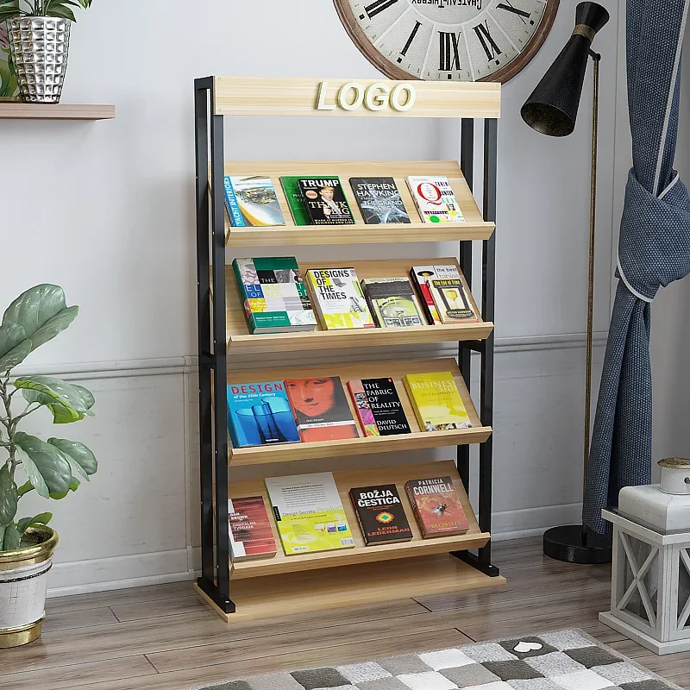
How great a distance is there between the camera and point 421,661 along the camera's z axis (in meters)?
2.60

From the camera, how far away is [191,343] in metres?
3.16

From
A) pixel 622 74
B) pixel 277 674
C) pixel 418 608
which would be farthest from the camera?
pixel 622 74

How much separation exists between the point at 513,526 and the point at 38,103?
217cm

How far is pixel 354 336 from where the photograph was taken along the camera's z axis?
9.74ft

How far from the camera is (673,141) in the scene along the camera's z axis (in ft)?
10.3

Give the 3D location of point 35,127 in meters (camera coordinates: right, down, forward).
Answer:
(-0.90, -0.63, 2.89)

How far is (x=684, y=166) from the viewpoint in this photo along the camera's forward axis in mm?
3697

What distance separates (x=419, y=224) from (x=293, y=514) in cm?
96

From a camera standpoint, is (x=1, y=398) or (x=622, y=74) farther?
(x=622, y=74)

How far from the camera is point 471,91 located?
3.01 meters

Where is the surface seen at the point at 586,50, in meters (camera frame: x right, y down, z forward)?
(0.77, -0.93, 3.16)

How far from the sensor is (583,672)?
255cm

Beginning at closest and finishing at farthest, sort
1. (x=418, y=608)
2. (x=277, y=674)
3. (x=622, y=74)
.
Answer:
(x=277, y=674)
(x=418, y=608)
(x=622, y=74)

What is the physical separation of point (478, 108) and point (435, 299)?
23.5 inches

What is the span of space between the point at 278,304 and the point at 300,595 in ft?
2.92

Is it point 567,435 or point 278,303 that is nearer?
point 278,303

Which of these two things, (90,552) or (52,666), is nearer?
(52,666)

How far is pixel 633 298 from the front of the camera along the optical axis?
3211 mm

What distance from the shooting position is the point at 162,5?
298 centimetres

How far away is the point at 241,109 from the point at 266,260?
48 centimetres

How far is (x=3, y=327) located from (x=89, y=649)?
0.90 metres

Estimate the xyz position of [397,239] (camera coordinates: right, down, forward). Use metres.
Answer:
(0.16, -0.32, 2.99)
